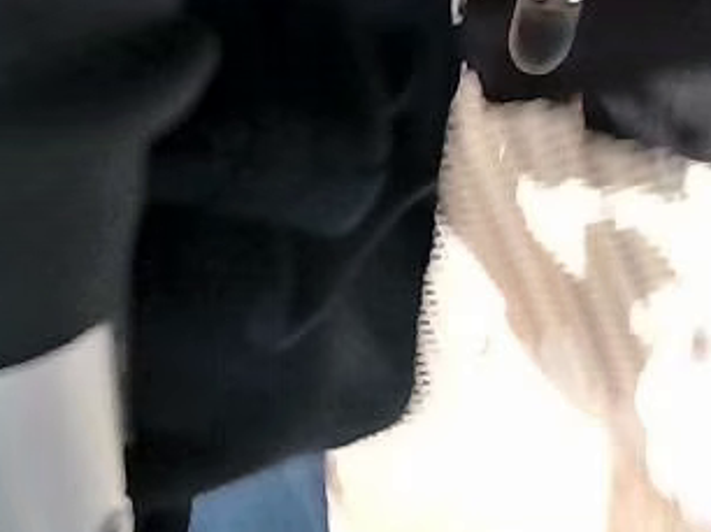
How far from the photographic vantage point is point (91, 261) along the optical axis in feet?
0.217

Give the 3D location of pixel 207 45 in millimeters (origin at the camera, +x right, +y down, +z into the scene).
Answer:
(-13, -20, 66)

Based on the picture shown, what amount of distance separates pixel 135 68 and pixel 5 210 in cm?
1.5

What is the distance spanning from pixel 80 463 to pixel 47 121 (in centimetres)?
3.8

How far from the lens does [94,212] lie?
0.208 feet

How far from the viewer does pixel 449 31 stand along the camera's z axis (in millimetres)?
122

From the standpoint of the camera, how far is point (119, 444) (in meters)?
0.089

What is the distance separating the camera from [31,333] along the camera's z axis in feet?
0.217

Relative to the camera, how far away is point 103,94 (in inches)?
2.28

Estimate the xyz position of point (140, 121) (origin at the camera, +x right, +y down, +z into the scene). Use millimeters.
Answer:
(-18, -12, 62)

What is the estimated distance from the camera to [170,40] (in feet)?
0.200

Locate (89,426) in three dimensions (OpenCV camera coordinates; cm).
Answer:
(-2.8, 1.7, 7.6)

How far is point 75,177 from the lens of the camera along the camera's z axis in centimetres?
6.0

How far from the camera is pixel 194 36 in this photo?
63 millimetres
